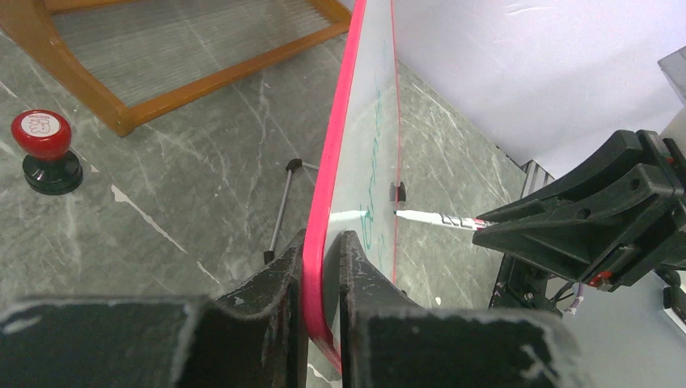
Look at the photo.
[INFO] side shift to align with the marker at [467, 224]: right by 104 mm
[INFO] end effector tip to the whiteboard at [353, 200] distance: 20 mm
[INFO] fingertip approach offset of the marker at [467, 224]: 76 mm
